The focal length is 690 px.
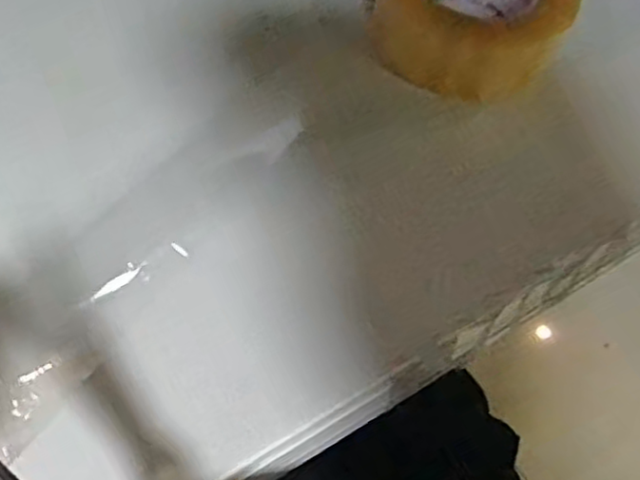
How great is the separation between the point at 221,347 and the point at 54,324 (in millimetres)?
98

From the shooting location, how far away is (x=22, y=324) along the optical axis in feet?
1.22

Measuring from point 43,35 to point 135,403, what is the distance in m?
0.29

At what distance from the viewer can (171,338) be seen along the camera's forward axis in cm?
39.4

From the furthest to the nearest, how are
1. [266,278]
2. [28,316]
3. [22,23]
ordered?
1. [22,23]
2. [266,278]
3. [28,316]

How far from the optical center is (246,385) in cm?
39.7

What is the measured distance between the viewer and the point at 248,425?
0.38m

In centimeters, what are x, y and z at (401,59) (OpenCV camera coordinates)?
(5.6, -13.0, 51.4)

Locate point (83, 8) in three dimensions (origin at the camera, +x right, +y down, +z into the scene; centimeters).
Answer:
(-18.2, -17.9, 50.6)

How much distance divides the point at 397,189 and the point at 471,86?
9.0 centimetres

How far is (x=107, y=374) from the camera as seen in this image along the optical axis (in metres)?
0.37

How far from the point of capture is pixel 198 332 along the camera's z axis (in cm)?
40.4

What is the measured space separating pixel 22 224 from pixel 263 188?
15.9 centimetres

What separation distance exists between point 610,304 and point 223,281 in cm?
116.1

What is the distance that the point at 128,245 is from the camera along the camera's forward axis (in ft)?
1.38

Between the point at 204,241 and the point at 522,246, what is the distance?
20.1 cm

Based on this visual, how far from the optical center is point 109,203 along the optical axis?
43.3 cm

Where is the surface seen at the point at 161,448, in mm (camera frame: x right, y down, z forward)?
(-85, 111, 358)

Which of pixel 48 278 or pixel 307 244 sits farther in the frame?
pixel 307 244

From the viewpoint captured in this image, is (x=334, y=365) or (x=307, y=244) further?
(x=307, y=244)

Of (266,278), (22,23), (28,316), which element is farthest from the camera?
(22,23)

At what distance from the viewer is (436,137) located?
0.50m
